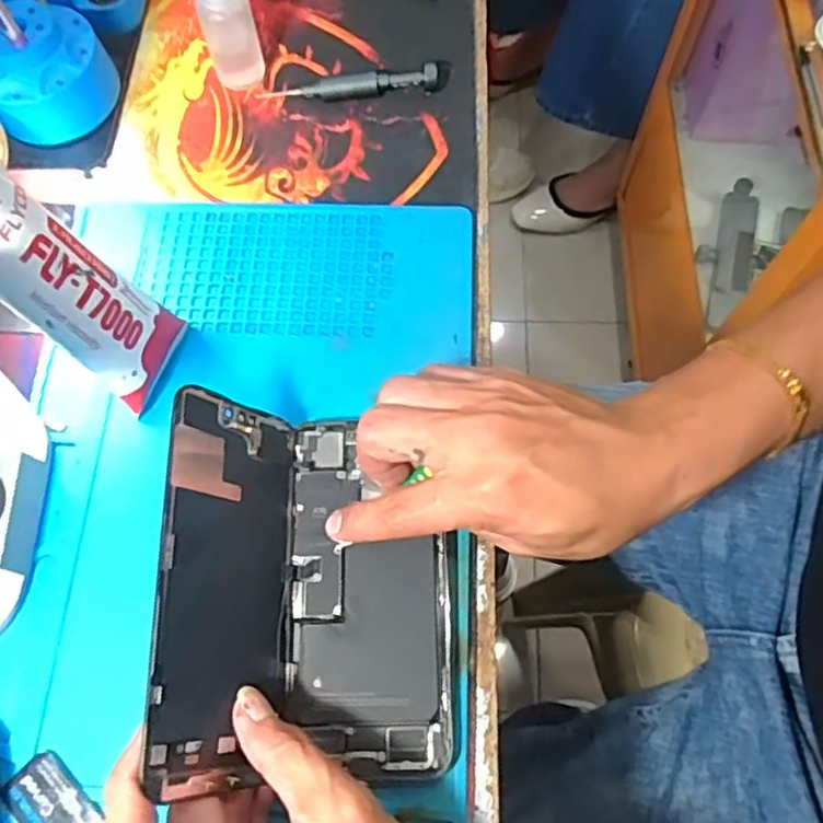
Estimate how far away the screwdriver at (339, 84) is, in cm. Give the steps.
Edges: (258, 94), (441, 77)
Physical span parallel to the image plane ≈ 11.3 cm
Span in pixels = √((441 − 258)² + (94 − 77)²) = 184 px
Focal length ≈ 710 px
Distance = focal length × physical span / span in pixels = 710 × 11.3 / 184 = 43.6 cm
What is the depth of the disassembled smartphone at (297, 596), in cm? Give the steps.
Edges: (200, 388), (200, 796)
Physical span parallel to the image plane ≈ 17.4 cm
Span in pixels = 796 − 388 = 408 px
Distance = focal length × physical span / span in pixels = 710 × 17.4 / 408 = 30.3 cm
